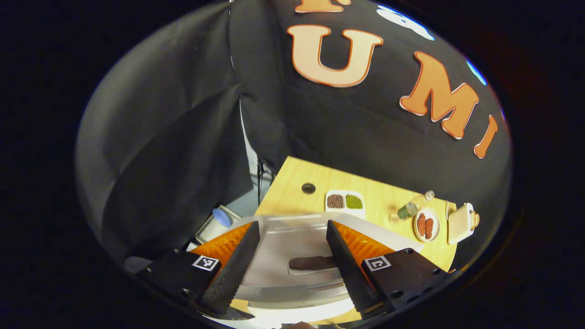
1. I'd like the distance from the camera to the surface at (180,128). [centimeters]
That's 37.8 cm.
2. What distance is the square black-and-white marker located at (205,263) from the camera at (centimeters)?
Roughly 5.6 cm from the viewpoint.
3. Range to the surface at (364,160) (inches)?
Close to 20.7 in.
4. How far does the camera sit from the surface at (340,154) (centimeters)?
56.2 cm or so.
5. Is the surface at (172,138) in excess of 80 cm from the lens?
No
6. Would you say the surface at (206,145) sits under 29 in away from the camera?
Yes
